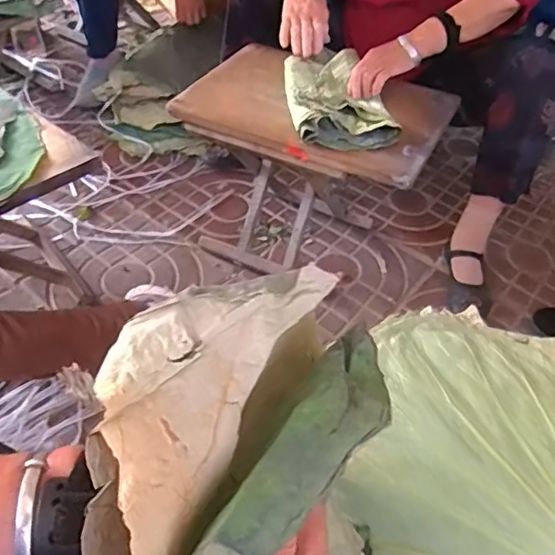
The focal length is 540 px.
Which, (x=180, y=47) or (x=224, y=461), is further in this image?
(x=180, y=47)

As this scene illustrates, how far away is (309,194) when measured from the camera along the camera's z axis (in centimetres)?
111.2

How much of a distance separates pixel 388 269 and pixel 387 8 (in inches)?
21.81

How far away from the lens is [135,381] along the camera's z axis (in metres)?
0.216

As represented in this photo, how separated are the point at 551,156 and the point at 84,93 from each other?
1326mm

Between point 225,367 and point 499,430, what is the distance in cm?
44.1

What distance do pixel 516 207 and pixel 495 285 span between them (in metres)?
0.285

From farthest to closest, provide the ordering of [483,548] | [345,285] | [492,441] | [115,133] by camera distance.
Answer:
[115,133], [345,285], [492,441], [483,548]

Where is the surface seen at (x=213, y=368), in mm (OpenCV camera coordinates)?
(-28, 39, 234)

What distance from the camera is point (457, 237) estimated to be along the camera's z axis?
113.7 centimetres

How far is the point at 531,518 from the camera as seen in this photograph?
519mm

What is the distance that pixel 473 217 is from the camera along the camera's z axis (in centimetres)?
111.0

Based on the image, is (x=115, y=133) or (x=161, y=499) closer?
(x=161, y=499)

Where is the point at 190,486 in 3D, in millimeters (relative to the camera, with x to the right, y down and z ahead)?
(-34, 82, 212)

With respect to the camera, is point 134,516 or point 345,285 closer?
point 134,516

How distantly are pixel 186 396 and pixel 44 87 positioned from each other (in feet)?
5.474

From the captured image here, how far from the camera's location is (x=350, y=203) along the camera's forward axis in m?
1.328

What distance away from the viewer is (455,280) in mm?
1145

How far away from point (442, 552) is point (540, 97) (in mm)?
762

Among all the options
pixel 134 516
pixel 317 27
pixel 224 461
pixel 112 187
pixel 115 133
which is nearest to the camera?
pixel 134 516

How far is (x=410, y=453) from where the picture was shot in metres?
0.551

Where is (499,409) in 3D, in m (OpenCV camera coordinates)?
(0.244, 0.144, 0.591)

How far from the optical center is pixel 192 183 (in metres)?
1.354
